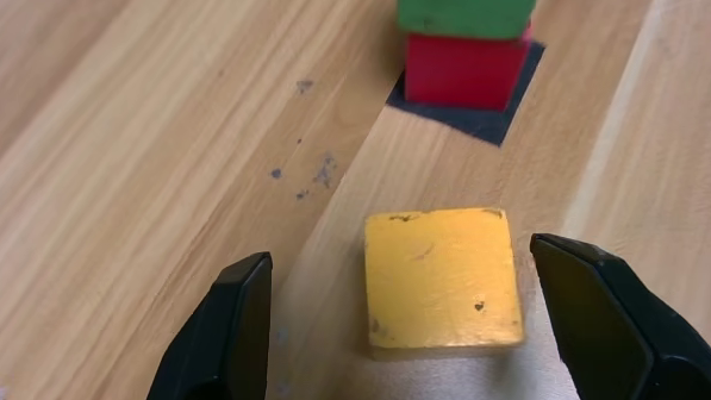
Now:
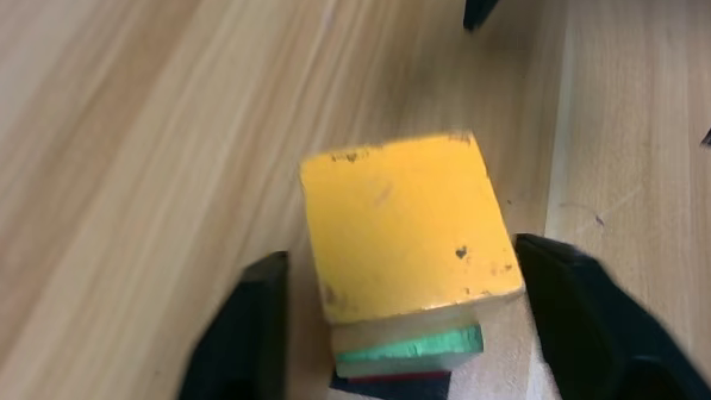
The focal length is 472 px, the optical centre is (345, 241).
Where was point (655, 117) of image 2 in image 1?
out of view
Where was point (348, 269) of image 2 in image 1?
moved
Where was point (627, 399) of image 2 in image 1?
on the gripper
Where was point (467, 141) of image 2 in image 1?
moved
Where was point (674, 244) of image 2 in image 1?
out of view
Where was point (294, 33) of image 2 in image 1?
out of view
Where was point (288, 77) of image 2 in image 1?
out of view
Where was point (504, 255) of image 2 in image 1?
moved
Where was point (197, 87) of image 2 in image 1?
out of view
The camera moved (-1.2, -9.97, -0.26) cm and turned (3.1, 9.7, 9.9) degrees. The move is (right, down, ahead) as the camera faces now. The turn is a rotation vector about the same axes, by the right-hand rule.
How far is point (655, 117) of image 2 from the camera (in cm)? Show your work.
Match in image 1: out of view, so can't triangulate
Estimated depth ≈ 24.7 cm
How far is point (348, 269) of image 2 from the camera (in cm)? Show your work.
Match in image 1: it moved, so can't triangulate
Estimated depth ≈ 10.3 cm
